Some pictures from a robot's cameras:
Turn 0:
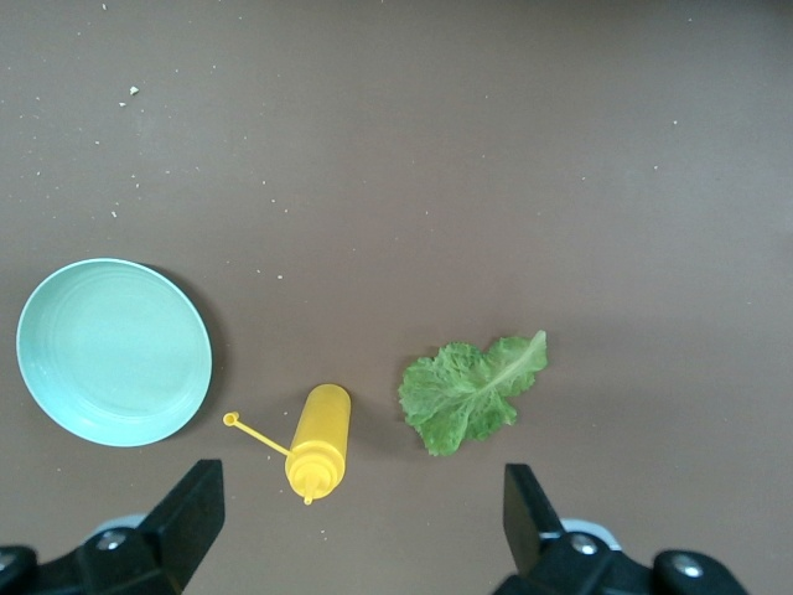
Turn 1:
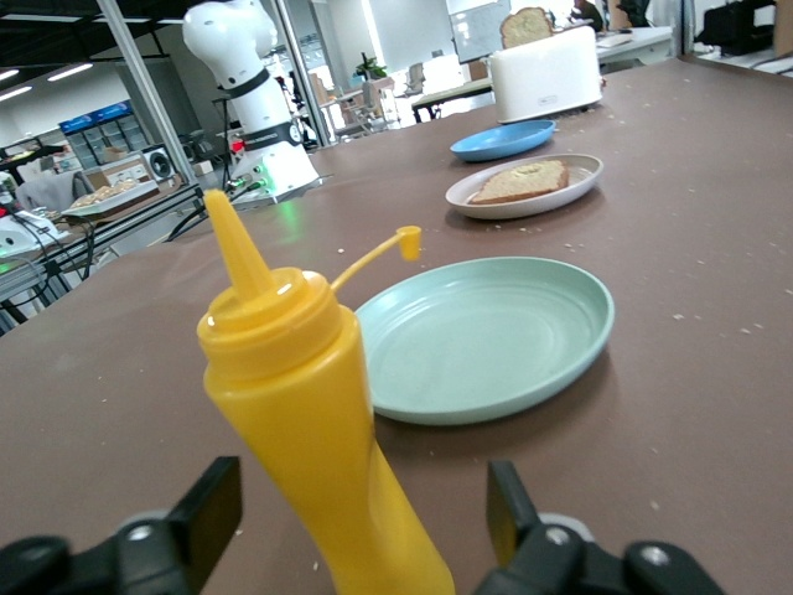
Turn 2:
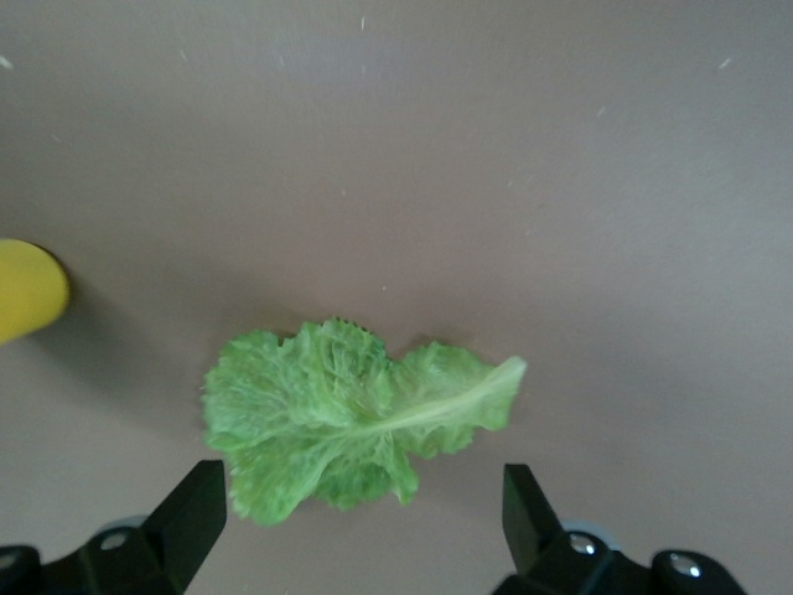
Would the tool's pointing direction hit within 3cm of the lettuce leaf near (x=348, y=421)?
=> Yes
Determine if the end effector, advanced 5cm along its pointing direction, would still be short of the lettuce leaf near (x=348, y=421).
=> Yes
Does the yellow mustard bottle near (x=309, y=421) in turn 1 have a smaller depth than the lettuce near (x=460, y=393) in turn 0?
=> Yes
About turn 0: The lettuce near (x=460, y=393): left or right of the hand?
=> Right
